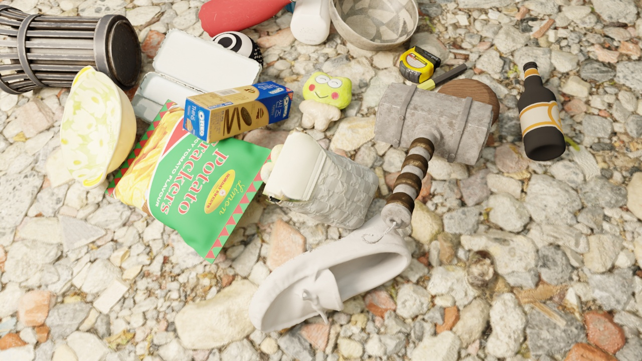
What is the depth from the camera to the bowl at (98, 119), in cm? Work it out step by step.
Opposite edges: (90, 65), (90, 189)
Physical size across the view: about 21.6 cm
Size in the image = 189 - 65 = 124 px
Focal length: about 460 px
Distance = focal length * physical size / size in the image = 460 * 21.6 / 124 = 80.1 cm
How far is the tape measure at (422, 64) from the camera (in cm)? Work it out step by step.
Opposite edges: (400, 56), (432, 75)
Physical size across the view: about 6.9 cm
Size in the image = sqrt((432 - 400)^2 + (75 - 56)^2) = 37 px
Distance = focal length * physical size / size in the image = 460 * 6.9 / 37 = 85.8 cm
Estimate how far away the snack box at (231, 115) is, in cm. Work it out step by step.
Opposite edges: (183, 122), (291, 100)
Physical size across the view: about 18.3 cm
Size in the image = sqrt((291 - 183)^2 + (122 - 100)^2) = 110 px
Distance = focal length * physical size / size in the image = 460 * 18.3 / 110 = 76.5 cm
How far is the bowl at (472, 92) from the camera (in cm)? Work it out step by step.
Opposite edges: (441, 85), (498, 118)
Physical size across the view: about 11.4 cm
Size in the image = sqrt((498 - 441)^2 + (118 - 85)^2) = 66 px
Distance = focal length * physical size / size in the image = 460 * 11.4 / 66 = 79.5 cm
